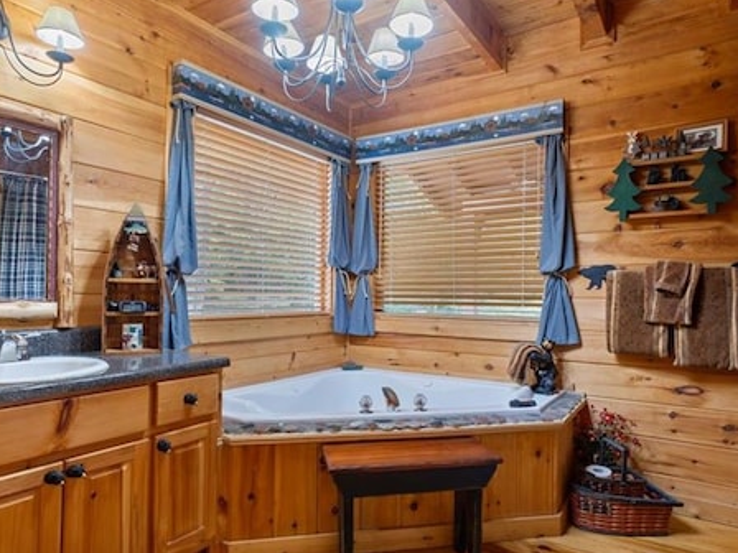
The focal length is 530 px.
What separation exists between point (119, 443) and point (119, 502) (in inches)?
8.0

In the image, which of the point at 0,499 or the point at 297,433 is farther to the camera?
the point at 297,433

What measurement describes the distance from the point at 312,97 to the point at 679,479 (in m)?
3.13

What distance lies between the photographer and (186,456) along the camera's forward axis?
6.54ft

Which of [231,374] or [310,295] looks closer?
[231,374]

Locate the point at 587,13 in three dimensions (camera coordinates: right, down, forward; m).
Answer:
(1.18, -1.42, 2.93)

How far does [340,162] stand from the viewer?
3.73m

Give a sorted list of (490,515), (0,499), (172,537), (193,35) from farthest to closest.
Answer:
(193,35), (490,515), (172,537), (0,499)

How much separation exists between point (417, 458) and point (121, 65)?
86.3 inches

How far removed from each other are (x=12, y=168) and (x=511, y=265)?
2599 millimetres

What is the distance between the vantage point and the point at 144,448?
1.84 m

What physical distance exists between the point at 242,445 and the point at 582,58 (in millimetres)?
2757

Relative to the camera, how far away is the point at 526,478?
241cm

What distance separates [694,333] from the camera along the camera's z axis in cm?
259

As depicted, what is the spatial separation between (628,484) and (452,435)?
952mm

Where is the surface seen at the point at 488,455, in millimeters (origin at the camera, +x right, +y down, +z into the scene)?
(482, 721, 2094)

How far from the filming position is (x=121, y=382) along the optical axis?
1.75m

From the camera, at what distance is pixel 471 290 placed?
11.2 ft

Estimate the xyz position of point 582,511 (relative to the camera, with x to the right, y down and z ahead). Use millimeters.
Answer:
(1029, 1133, 2492)

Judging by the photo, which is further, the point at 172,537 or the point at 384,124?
the point at 384,124

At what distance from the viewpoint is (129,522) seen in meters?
1.78

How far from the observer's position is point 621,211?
9.37ft

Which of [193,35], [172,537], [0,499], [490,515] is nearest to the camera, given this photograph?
[0,499]
